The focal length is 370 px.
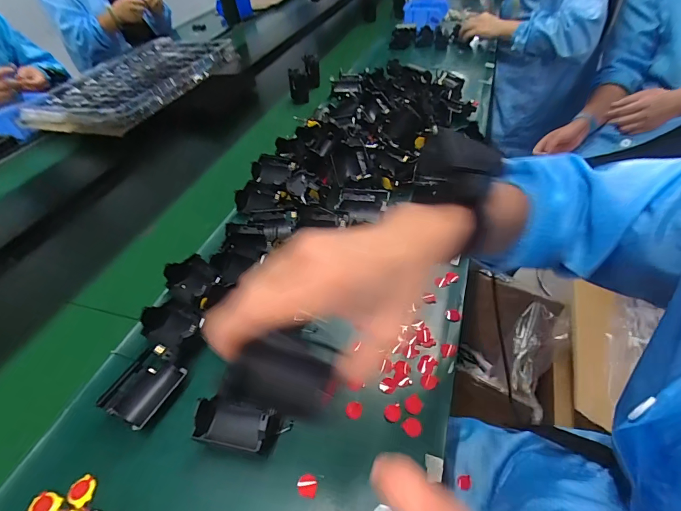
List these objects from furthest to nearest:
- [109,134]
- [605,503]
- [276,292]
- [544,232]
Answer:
[109,134]
[605,503]
[544,232]
[276,292]

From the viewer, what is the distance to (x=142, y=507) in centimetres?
30.5

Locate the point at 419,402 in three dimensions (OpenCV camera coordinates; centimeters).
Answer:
(7.7, 14.2, 35.6)

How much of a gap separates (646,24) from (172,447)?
1201 millimetres

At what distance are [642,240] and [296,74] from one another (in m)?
0.795

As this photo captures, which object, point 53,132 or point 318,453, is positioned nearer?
point 318,453

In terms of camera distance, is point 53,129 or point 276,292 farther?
point 53,129

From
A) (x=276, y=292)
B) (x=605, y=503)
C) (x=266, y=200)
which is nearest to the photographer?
(x=276, y=292)

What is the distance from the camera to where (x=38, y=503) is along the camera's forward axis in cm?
30.9

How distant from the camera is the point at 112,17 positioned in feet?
4.869

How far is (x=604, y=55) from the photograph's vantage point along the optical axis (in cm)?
87.7

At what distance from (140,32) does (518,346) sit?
183.0 cm

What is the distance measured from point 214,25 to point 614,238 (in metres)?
1.805

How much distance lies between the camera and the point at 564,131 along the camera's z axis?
2.910 ft

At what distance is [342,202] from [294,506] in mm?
373

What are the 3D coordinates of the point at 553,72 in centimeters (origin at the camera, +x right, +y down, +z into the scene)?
(51.4, -44.1, 88.7)

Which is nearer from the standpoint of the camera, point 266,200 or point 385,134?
point 266,200

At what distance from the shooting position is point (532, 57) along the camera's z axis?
0.889 metres

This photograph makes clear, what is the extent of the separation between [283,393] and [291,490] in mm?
127

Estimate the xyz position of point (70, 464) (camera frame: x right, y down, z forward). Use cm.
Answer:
(-24.3, 18.9, 33.3)

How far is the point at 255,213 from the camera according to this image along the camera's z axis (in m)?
0.540

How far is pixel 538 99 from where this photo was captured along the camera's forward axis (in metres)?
0.979

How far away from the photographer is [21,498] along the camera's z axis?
0.315 m
